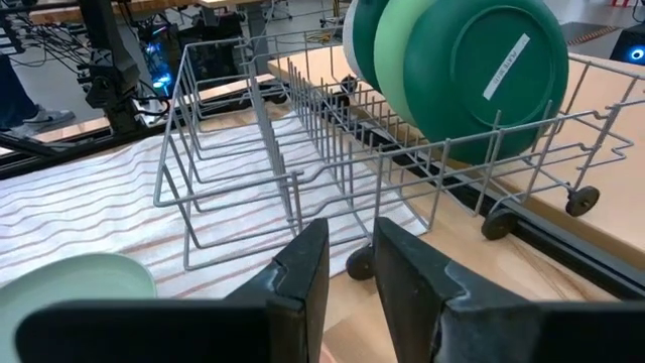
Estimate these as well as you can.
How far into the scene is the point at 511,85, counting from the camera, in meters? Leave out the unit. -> 0.372
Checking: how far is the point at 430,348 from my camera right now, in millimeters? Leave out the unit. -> 66
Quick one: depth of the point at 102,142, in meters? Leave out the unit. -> 0.665
